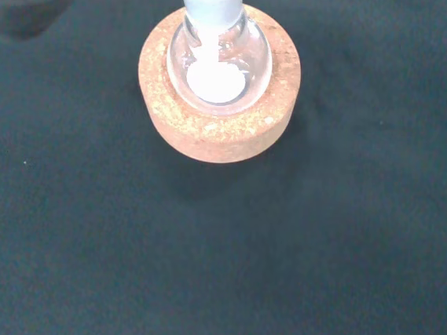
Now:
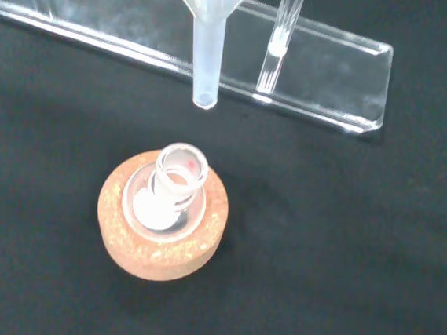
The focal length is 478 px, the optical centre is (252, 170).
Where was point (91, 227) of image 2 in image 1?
[135, 98]
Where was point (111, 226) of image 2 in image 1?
[154, 92]
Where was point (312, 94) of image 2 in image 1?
out of view
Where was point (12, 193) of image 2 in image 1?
[44, 57]
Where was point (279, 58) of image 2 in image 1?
out of view
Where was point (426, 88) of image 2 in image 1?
out of view
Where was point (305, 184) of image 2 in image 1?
[400, 50]
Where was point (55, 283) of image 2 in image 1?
[96, 161]
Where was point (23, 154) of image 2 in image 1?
[54, 12]
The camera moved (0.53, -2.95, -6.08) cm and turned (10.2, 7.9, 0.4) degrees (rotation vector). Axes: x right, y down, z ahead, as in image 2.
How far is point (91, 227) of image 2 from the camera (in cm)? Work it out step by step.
In image 1: (135, 98)
Lens distortion: small
Corrected for the turn = (135, 98) rotated by (-10.2, -7.9, -0.4) degrees = (64, 184)
Parallax in y = 184 - 227 = -43 px
Pixels from centre = 184 - 170 = 14 px
Depth = (focal length * move down - pixels from centre * move ahead) / parallax = (478 * (-2.95) - 14 * (-6.08)) / (-43) = (-1410.1 - (-85.12)) / (-43) = -1324.98 / (-43) = 30.8 cm
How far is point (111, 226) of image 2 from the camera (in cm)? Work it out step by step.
In image 1: (154, 92)
Lens distortion: small
Corrected for the turn = (154, 92) rotated by (-10.2, -7.9, -0.4) degrees = (84, 178)
Parallax in y = 178 - 226 = -48 px
Pixels from centre = 178 - 170 = 8 px
Depth = (focal length * move down - pixels from centre * move ahead) / parallax = (478 * (-2.95) - 8 * (-6.08)) / (-48) = (-1410.1 - (-48.64)) / (-48) = -1361.46 / (-48) = 28.4 cm
